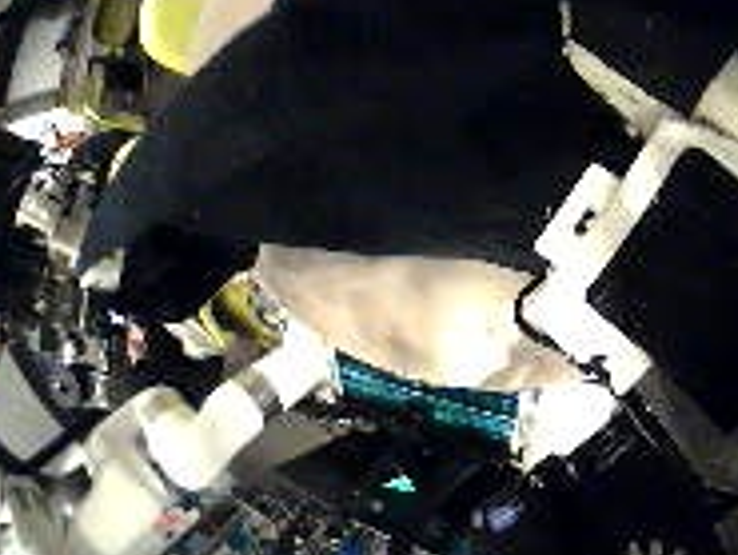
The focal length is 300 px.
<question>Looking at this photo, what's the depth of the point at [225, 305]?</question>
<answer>roughly 67.9 in</answer>
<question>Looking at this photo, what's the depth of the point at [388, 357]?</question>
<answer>roughly 15.2 in</answer>
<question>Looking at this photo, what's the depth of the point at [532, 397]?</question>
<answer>roughly 13.1 in</answer>
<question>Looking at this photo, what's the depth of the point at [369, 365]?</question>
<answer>roughly 19.9 in</answer>
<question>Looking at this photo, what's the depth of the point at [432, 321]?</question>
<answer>roughly 12.9 in</answer>
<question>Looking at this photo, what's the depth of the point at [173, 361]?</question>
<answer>roughly 54.7 in</answer>
